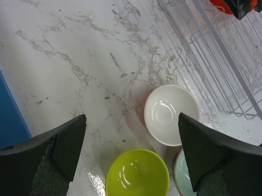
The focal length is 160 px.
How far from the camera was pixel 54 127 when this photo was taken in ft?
0.98

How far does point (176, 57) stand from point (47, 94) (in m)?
0.30

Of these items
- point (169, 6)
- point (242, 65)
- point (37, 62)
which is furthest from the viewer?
point (242, 65)

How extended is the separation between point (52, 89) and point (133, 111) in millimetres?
166

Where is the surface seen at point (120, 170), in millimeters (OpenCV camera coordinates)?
(-23, 130, 287)

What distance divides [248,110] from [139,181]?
1.088ft

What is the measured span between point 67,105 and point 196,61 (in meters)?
0.32

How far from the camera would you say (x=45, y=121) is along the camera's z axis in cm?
29.6

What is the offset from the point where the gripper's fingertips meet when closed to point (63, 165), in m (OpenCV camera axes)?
(-0.044, 0.024, -0.047)

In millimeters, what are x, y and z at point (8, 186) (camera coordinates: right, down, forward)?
(-48, 34, 62)

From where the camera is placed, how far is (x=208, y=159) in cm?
8.9

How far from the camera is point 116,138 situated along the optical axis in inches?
12.72

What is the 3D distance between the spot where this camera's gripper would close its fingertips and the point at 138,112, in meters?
0.19

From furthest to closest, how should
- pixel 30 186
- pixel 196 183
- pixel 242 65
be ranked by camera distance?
pixel 242 65 > pixel 196 183 > pixel 30 186

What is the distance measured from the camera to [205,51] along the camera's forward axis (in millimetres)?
413

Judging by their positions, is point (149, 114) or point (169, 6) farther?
point (169, 6)

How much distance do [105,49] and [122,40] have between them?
0.05 meters

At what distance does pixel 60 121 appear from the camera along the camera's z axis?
0.994 feet

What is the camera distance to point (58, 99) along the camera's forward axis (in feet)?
1.01

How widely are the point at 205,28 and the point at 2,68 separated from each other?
0.47 meters

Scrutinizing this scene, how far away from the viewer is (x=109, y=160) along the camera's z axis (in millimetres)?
314

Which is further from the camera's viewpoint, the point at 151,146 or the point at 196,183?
the point at 151,146

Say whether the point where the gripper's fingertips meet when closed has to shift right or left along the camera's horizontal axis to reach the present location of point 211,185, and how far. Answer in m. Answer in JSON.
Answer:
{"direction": "right", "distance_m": 0.044}

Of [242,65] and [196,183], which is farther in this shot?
[242,65]

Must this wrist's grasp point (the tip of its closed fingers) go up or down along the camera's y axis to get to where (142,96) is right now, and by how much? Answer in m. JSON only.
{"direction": "up", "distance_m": 0.022}

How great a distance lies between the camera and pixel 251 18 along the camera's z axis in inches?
18.68

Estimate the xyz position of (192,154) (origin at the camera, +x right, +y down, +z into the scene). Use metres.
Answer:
(0.042, 0.040, 0.115)
